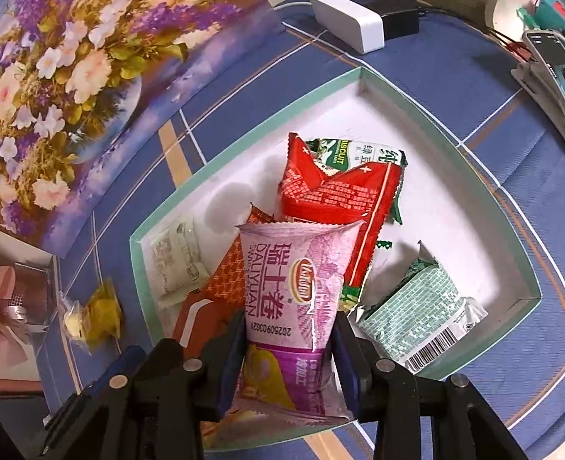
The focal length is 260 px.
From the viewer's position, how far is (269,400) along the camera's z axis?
9.7cm

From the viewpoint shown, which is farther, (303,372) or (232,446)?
(232,446)

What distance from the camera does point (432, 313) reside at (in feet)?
0.408

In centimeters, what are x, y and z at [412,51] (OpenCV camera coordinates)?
(14.2, -20.1, 20.4)

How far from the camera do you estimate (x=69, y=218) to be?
13.56 inches

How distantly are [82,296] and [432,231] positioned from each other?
1.623 feet

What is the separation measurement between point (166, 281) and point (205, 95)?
0.821 feet

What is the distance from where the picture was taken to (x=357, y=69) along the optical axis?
186 mm

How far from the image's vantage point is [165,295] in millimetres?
216

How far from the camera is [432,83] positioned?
188 mm

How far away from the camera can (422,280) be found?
13.2cm

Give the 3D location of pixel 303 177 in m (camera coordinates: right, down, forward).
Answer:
(0.012, -0.029, 0.141)

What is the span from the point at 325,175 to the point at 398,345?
111 mm

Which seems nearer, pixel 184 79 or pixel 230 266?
pixel 230 266

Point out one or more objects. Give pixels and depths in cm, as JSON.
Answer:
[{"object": "pink snack pack", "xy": [301, 281], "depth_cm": 10.4}]

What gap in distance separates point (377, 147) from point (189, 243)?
0.179 metres

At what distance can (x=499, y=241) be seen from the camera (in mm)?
131

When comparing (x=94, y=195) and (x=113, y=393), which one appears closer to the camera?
(x=113, y=393)
